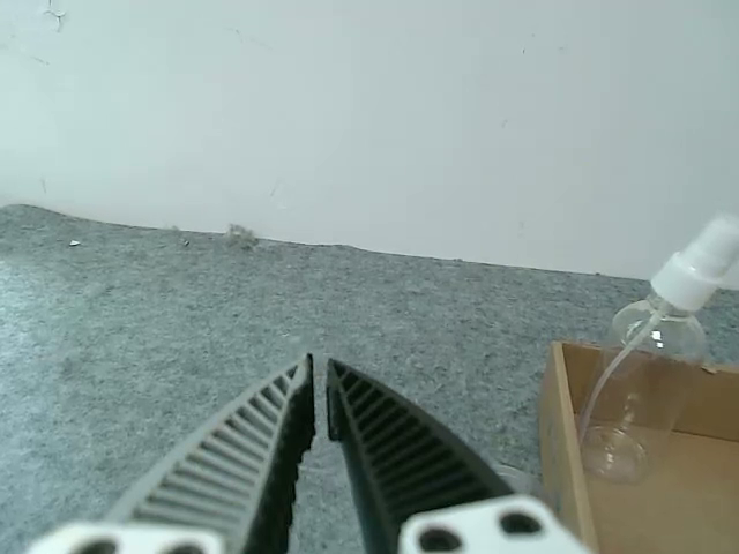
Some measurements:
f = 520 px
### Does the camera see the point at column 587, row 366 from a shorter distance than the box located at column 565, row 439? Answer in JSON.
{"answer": false}

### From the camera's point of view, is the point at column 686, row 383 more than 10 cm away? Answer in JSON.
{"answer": true}

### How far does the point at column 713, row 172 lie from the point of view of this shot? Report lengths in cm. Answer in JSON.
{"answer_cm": 42.1}

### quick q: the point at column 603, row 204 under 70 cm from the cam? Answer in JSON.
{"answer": true}

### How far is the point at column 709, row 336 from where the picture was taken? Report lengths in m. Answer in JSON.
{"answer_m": 0.402}

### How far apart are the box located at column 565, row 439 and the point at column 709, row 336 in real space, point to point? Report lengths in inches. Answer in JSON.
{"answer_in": 9.4}

